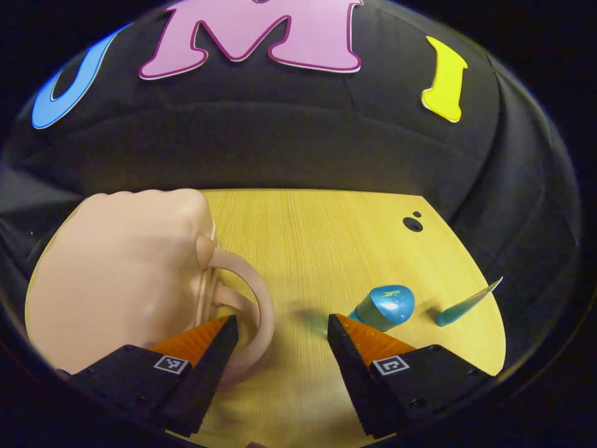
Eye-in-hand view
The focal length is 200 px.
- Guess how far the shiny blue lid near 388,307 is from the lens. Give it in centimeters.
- approximately 14 centimeters
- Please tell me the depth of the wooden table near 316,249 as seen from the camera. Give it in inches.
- approximately 14 inches
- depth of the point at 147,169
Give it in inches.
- approximately 13 inches
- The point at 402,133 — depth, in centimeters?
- approximately 34 centimeters
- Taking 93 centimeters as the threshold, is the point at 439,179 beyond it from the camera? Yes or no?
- no
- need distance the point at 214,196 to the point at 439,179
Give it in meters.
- approximately 0.62 meters
